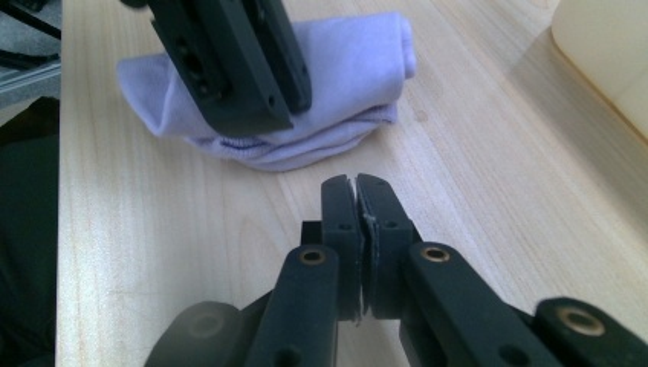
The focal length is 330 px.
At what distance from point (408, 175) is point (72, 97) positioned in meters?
0.163

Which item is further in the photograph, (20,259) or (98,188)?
(20,259)

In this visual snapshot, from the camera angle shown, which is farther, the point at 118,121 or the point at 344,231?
the point at 118,121

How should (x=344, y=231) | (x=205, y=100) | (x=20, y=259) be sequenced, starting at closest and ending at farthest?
(x=344, y=231)
(x=205, y=100)
(x=20, y=259)

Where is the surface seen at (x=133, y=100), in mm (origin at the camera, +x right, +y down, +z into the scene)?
(-62, -27, 109)

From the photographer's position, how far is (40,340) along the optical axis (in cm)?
22.5

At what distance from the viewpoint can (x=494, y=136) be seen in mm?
133

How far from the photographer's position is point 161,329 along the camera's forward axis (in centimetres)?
11.1

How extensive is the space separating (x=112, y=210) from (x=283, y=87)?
0.086 meters

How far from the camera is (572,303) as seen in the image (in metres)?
0.055

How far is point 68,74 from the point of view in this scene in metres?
0.167

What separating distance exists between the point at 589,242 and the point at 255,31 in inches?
5.07

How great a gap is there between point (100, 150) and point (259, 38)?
0.096 m

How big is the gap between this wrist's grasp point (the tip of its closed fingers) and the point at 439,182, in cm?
3.9

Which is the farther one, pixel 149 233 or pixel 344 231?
pixel 149 233

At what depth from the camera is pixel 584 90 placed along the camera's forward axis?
5.48 inches

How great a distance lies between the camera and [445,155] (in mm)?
131

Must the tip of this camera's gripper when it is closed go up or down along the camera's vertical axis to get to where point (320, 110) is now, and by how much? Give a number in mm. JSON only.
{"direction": "up", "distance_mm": 31}

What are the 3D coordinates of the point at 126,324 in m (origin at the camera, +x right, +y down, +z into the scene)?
(-0.067, 0.048, 0.112)

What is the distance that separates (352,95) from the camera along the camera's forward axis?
4.24 inches

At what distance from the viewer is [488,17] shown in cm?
16.3

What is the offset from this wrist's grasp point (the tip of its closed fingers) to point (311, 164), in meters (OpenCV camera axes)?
(-0.014, -0.014, 0.021)

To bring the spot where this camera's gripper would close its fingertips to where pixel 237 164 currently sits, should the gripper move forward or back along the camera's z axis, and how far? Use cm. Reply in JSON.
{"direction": "forward", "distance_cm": 2.4}

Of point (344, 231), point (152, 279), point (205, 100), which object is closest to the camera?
point (344, 231)

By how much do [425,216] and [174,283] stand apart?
93 millimetres

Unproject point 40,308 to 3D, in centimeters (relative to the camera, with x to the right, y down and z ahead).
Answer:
(-19.4, 8.6, 22.7)

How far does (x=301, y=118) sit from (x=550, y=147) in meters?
0.098
